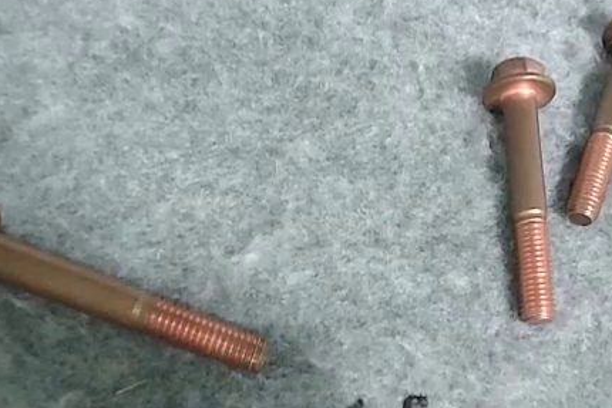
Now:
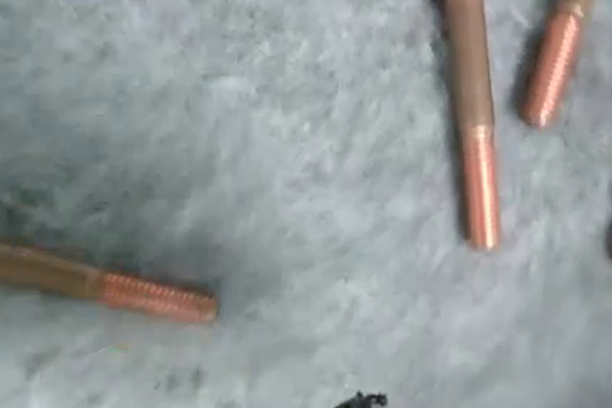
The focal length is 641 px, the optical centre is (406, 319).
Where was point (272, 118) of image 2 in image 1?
[338, 184]
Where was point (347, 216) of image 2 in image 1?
[404, 280]
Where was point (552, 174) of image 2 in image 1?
[596, 263]
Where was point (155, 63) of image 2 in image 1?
[234, 124]
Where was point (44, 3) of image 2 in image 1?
[136, 61]
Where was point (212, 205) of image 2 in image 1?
[271, 254]
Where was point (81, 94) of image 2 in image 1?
[157, 140]
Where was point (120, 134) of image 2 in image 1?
[189, 179]
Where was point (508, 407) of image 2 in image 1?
out of view
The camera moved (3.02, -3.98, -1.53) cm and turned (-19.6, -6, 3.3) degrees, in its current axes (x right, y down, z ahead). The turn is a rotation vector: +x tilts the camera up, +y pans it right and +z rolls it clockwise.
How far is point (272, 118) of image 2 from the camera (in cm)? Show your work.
Match in image 1: (338, 184)
Lens distortion: small
With the camera's turn undone = (338, 184) rotated by (19.6, 6, -3.3) degrees = (385, -69)
Disparity in y = -69 − 118 = -187 px
Pixels from centre = -69 − 319 = -388 px
Depth = (focal length × move down − pixels from centre × move ahead) ÷ disparity = (641 × (-3.98) − (-388) × (-1.53)) ÷ (-187) = (-2551.18 − 593.64) ÷ (-187) = -3144.82 ÷ (-187) = 16.8 cm
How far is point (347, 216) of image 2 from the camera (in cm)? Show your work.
Match in image 1: (404, 280)
Lens distortion: small
With the camera's turn undone = (404, 280) rotated by (19.6, 6, -3.3) degrees = (465, 43)
Disparity in y = 43 − 216 = -173 px
Pixels from centre = 43 − 319 = -276 px
Depth = (focal length × move down − pixels from centre × move ahead) ÷ disparity = (641 × (-3.98) − (-276) × (-1.53)) ÷ (-173) = (-2551.18 − 422.28) ÷ (-173) = -2973.46 ÷ (-173) = 17.2 cm
